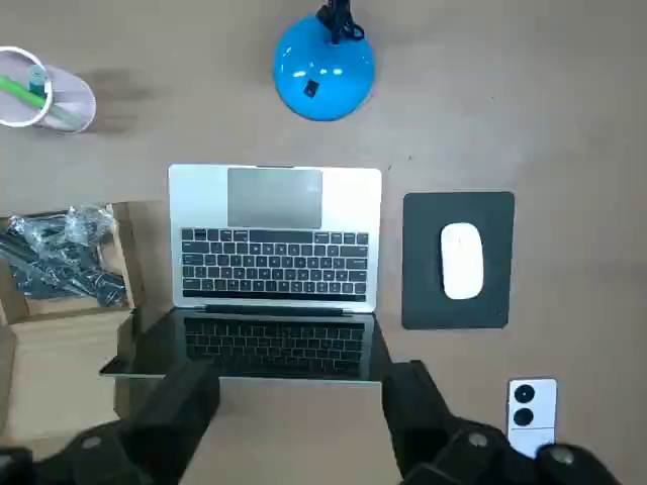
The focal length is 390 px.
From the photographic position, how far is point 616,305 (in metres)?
0.590

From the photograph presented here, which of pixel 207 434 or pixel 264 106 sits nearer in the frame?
pixel 264 106

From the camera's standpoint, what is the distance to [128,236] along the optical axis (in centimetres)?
56.2

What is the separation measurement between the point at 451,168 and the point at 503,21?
208 mm

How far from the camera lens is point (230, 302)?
58.6 cm

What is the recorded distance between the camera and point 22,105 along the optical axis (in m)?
0.493

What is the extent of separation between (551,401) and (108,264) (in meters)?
0.715

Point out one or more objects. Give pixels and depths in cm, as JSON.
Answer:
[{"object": "lamp", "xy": [324, 72], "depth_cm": 53.7}, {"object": "laptop", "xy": [276, 253], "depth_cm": 57.5}, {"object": "mouse", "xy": [463, 260], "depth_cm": 55.6}]

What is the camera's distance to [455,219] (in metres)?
0.572

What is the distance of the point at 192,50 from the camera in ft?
1.765

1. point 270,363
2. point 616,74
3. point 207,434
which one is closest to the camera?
point 270,363

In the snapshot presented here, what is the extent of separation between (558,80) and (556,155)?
0.103 metres

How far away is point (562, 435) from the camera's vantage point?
62.2 cm

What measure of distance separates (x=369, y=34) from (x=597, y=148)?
1.192 feet

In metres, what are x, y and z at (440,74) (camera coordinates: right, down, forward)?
(0.158, -0.241, 0.542)

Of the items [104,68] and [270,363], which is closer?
[270,363]

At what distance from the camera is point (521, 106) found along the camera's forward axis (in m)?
0.548

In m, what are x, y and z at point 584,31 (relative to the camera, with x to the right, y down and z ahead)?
(0.355, -0.296, 0.533)
